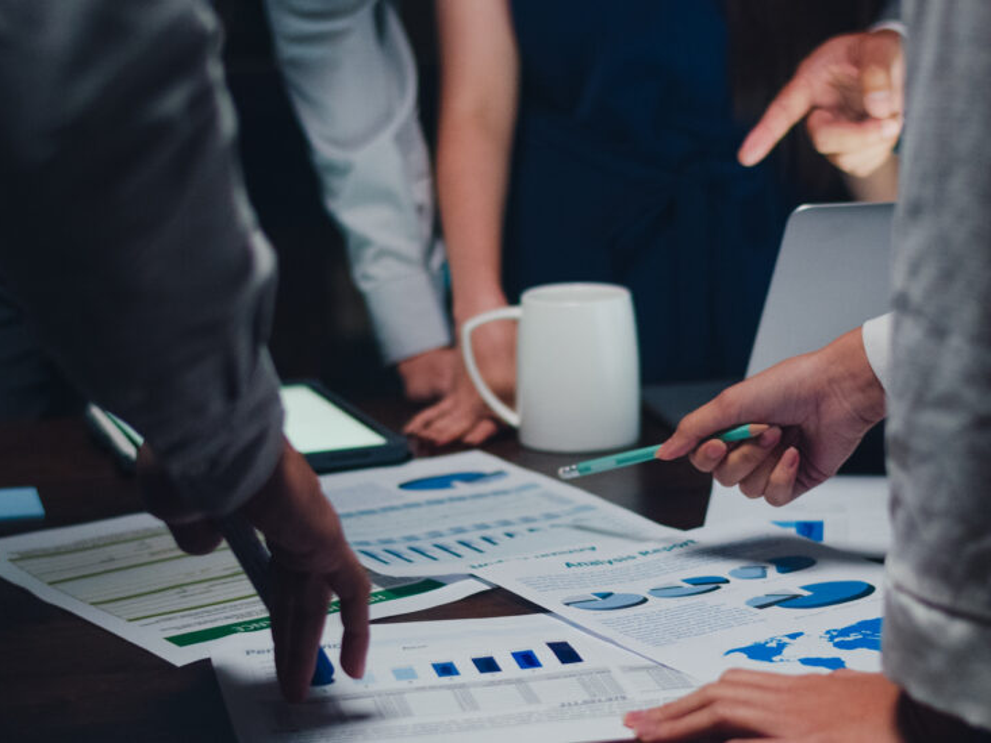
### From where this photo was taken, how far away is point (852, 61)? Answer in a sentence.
The picture puts point (852, 61) at a depth of 1070 mm.

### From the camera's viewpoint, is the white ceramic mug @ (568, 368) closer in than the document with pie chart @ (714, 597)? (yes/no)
no

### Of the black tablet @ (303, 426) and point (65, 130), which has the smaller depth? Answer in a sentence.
For the black tablet @ (303, 426) versus point (65, 130), closer to the camera is point (65, 130).

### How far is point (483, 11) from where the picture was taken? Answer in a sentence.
The scene depth at point (483, 11) is 1358 mm.

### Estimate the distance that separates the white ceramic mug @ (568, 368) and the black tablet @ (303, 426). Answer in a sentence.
From the white ceramic mug @ (568, 368) to the black tablet @ (303, 426) it is 181 mm.

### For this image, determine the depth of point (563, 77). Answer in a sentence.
The range from the camera to point (563, 77) is 1380 mm.

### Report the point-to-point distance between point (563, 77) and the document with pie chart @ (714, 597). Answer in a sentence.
Point (563, 77) and the document with pie chart @ (714, 597) sit about 660 mm from each other.

